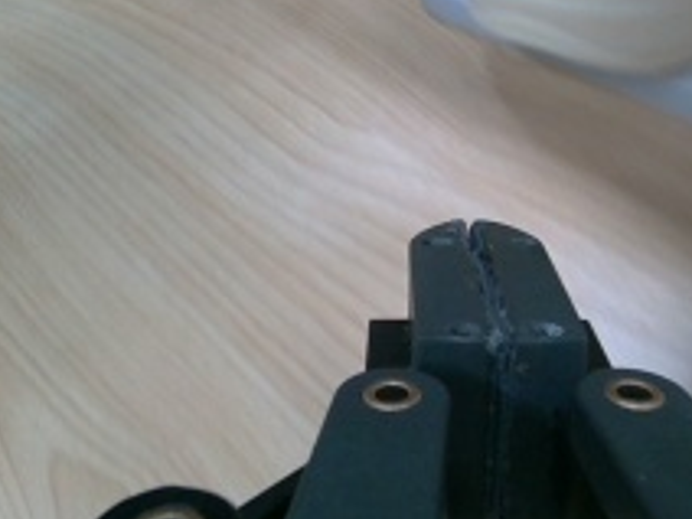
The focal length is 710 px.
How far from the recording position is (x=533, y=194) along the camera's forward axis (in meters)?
0.193

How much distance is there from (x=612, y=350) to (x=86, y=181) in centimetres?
18.1

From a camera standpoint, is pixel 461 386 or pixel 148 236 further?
pixel 148 236

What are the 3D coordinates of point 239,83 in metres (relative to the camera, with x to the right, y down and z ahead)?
(-0.037, -0.062, 0.253)

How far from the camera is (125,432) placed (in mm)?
196

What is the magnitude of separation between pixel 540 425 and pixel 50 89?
0.260 metres

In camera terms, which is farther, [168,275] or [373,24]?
[373,24]

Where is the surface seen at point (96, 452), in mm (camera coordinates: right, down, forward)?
(-66, 51, 196)

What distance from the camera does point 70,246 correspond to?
237 millimetres

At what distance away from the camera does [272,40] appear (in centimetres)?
25.9

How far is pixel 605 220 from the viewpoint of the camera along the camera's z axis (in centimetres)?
18.3

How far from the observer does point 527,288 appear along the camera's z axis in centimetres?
8.7

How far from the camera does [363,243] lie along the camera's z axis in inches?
7.98

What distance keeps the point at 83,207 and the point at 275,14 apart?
0.324 ft

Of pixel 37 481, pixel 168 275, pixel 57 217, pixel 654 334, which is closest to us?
pixel 654 334

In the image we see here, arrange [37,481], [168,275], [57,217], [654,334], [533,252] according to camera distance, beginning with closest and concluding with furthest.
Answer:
[533,252] < [654,334] < [37,481] < [168,275] < [57,217]

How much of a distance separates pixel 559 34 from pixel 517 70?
0.136ft

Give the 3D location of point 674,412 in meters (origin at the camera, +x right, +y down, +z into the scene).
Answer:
(0.033, 0.015, 0.068)

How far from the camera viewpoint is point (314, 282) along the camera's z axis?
0.201m

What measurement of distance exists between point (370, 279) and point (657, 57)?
0.314 ft

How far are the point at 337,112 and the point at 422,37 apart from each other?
0.131 feet

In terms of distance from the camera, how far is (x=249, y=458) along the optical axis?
0.592 feet
